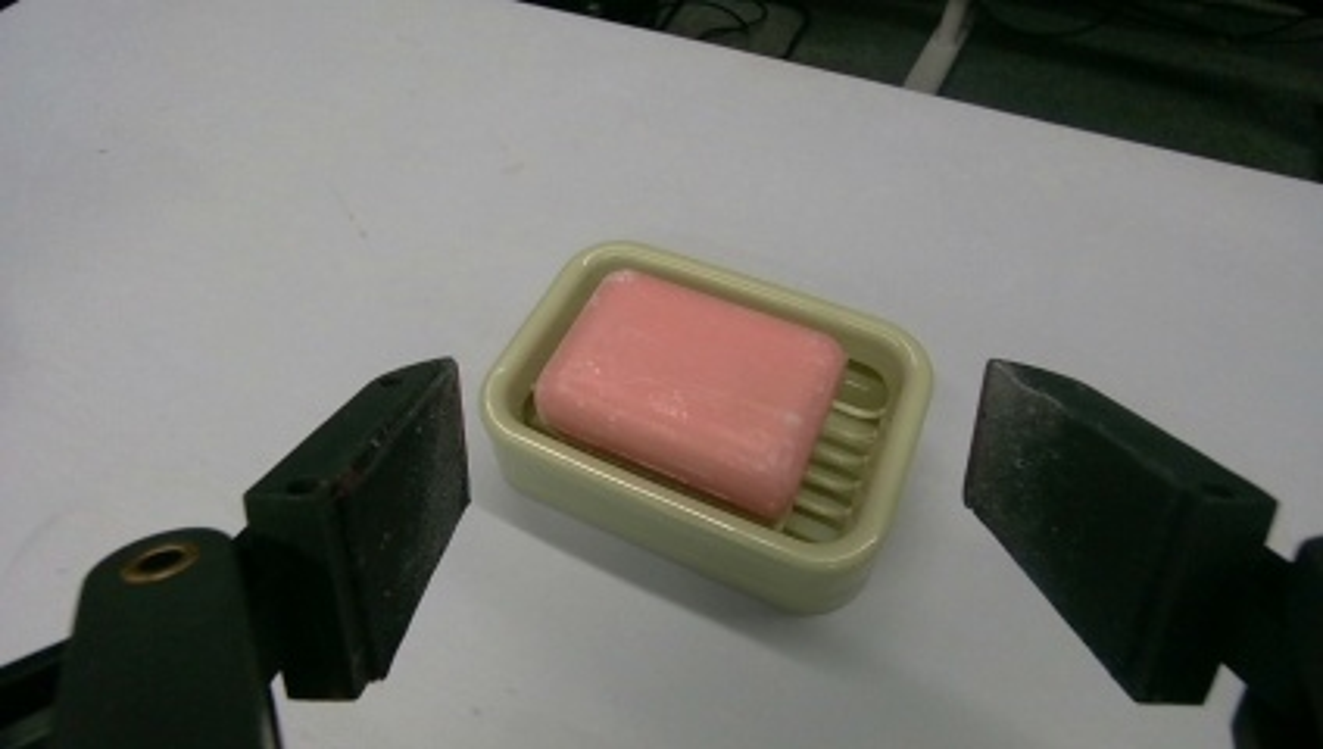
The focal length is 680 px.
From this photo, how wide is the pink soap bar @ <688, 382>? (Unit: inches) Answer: That'd be about 2 in.
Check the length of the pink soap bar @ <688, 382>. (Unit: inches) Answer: close to 3 in
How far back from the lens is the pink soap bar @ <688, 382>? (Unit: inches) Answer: Roughly 7 in from the viewpoint.
